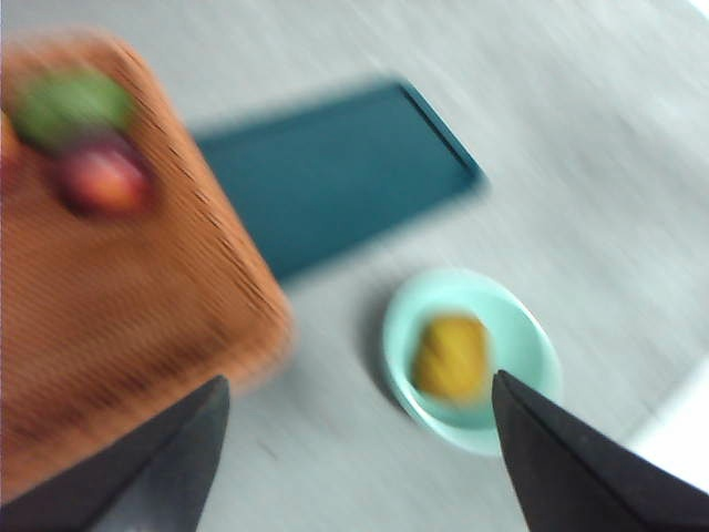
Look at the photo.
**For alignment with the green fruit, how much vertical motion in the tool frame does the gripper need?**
5.5 cm up

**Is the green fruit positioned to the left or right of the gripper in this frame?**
Left

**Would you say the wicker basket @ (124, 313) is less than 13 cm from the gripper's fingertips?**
No

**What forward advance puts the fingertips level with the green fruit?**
Approx. 25.4 cm

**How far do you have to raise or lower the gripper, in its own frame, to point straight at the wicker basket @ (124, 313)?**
7.5 cm down

